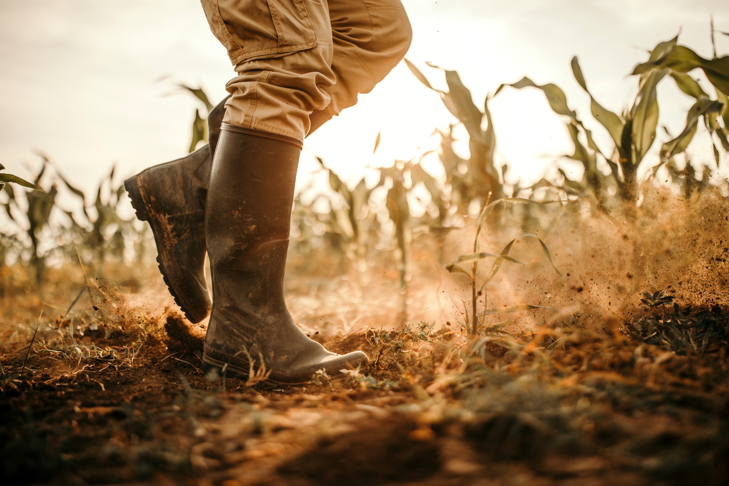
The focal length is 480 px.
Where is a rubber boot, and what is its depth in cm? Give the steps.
Pixel: (257, 264)
Edge pixels: (242, 128), (273, 382)
Size in the image = √((273 - 242)² + (382 - 128)²) = 256 px
True size ≈ 48.7 cm
Distance = focal length × true size / size in the image = 480 × 48.7 / 256 = 91.3 cm
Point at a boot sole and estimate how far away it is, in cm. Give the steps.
Pixel: (273, 374)
Edge pixels: (202, 369), (365, 364)
Size in the image = √((365 - 202)² + (369 - 364)²) = 163 px
True size ≈ 30.7 cm
Distance = focal length × true size / size in the image = 480 × 30.7 / 163 = 90.4 cm
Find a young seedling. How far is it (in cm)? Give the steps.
Pixel: (496, 261)
Edge pixels: (473, 333), (515, 197)
Size in the image = √((515 - 473)² + (333 - 197)²) = 142 px
True size ≈ 26.4 cm
Distance = focal length × true size / size in the image = 480 × 26.4 / 142 = 89.2 cm
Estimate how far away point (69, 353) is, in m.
1.055
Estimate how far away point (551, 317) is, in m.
1.094
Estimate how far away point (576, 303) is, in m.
1.119
